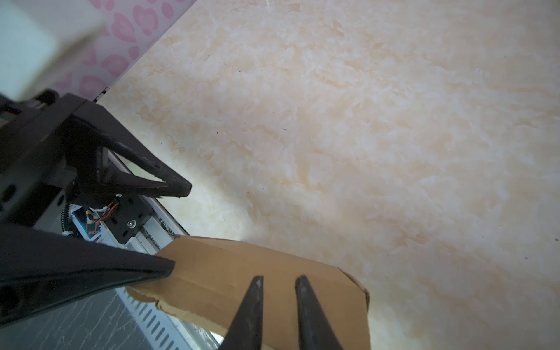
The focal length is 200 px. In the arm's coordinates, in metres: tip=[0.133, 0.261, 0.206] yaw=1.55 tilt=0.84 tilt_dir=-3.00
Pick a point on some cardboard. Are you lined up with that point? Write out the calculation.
Cardboard: pixel (201, 293)
Going straight down, the gripper lands at: (303, 266)
Gap right in the image ≈ -0.051 m
Gap up in the image ≈ -0.006 m
Image right, in the arm's axes = (cos(yaw), sin(yaw)) = (cos(1.55), sin(1.55)) = (0.021, 1.000)
Image up, in the arm's axes = (-sin(yaw), cos(yaw)) = (-1.000, 0.021)
Move = gap right · image right + gap up · image up = -0.051 · (0.021, 1.000) + (-0.006) · (-1.000, 0.021) = (0.005, -0.051) m
Goal = tip + move = (0.133, 0.261) + (0.005, -0.051) = (0.138, 0.210) m
Distance to move = √(0.005² + (-0.051)²) = 0.051 m
Lined up (within 0.02 m)? 0.051 ≥ 0.02, so no
